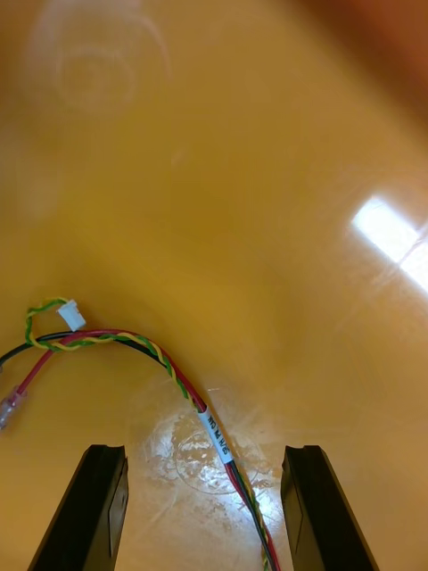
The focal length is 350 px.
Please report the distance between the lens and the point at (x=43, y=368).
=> Looks like 11.9 cm.
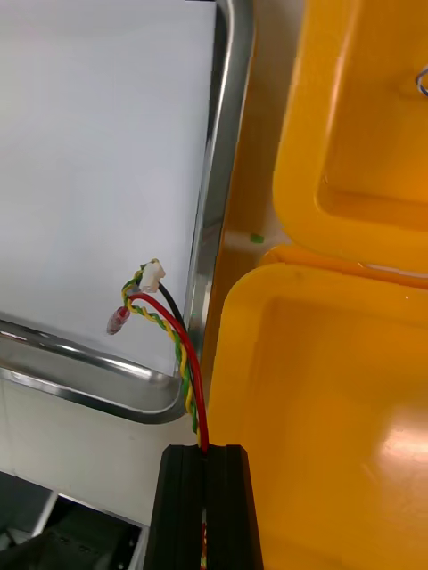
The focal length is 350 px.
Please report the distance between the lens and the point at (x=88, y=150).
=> Looks like 20.7 cm.
